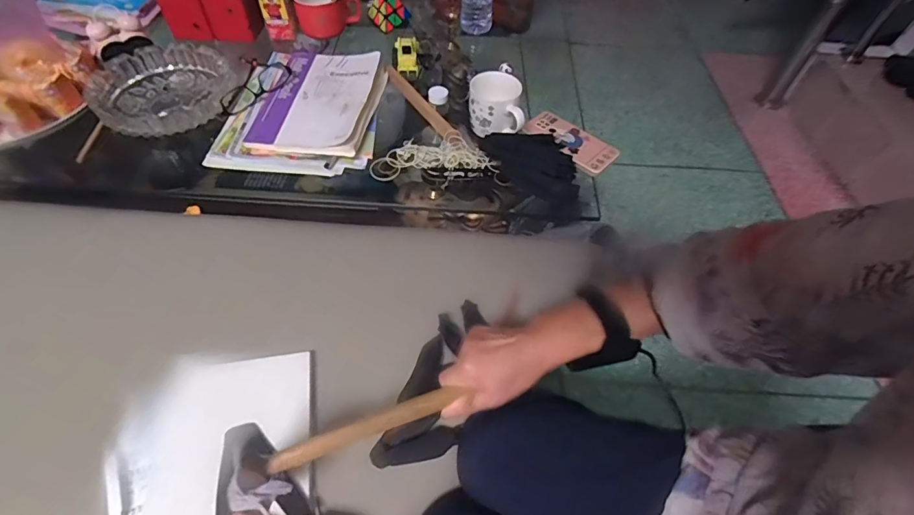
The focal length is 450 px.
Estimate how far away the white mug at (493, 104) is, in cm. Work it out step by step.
Opposite edges: (497, 70), (497, 133)
Actual size ≈ 10.5 cm
Apparent size = 133 - 70 = 63 px
Distance = focal length · actual size / apparent size = 450 · 10.5 / 63 = 75.0 cm
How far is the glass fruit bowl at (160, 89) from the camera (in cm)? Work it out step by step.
Opposite edges: (85, 100), (237, 77)
Actual size ≈ 26.4 cm
Apparent size = √((237 - 85)² + (100 - 77)²) = 154 px
Distance = focal length · actual size / apparent size = 450 · 26.4 / 154 = 77.1 cm
